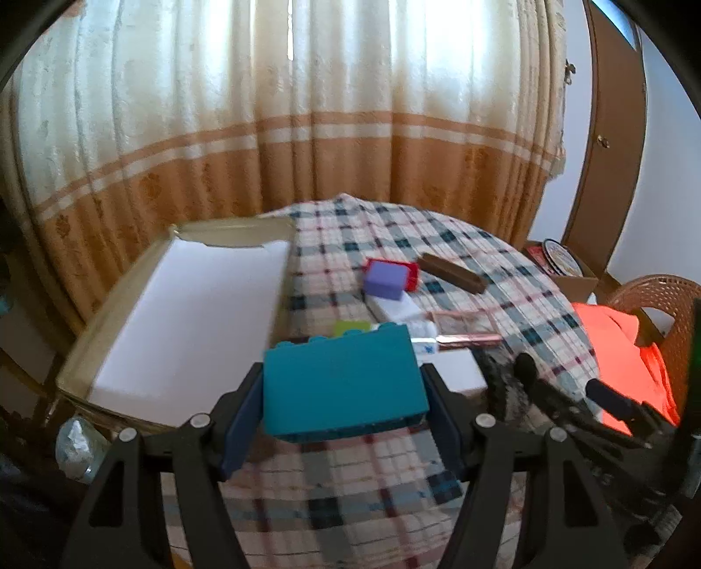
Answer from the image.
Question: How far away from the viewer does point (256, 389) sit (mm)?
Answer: 96

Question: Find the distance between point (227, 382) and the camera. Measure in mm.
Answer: 198

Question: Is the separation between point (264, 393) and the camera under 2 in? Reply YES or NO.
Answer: NO.

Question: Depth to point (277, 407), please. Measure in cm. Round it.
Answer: 10

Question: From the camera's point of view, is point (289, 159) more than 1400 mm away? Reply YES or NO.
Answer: NO.

